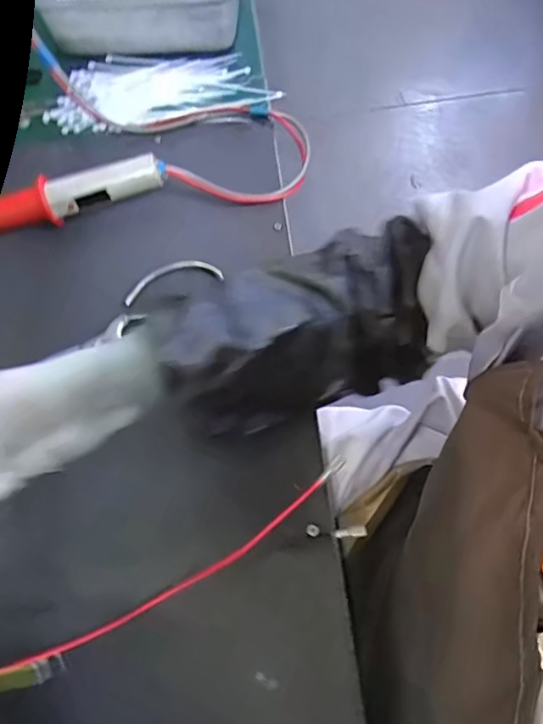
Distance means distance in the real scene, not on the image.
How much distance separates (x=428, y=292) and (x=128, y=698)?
32.3cm

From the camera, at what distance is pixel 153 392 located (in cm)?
28.9

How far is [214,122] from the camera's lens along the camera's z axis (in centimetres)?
54.6

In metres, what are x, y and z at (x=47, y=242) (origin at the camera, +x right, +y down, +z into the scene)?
(-0.230, -0.122, 0.525)

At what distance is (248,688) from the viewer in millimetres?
337

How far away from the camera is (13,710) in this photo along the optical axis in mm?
321

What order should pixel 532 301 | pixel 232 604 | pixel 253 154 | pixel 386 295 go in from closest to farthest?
pixel 532 301, pixel 386 295, pixel 232 604, pixel 253 154

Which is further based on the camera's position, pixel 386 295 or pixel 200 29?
pixel 200 29

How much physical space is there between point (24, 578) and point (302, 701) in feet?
0.671

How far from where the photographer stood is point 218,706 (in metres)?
0.334

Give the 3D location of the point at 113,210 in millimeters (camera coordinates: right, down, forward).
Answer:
(-157, -151, 510)

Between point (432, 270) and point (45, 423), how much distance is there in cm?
23.1

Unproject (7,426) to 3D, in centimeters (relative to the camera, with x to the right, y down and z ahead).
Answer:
(-13.3, 3.2, 25.9)

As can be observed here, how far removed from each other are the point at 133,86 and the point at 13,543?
1.561 feet

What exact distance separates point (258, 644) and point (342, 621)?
0.059 m

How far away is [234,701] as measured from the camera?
335mm

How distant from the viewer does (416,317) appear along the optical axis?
32.0cm

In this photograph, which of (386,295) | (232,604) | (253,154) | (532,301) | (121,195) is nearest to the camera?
(532,301)

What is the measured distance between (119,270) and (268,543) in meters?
0.326

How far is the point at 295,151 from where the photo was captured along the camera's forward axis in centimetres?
52.4

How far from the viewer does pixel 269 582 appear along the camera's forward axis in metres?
0.359

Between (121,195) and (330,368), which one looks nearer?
(330,368)

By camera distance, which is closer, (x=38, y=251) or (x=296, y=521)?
(x=296, y=521)
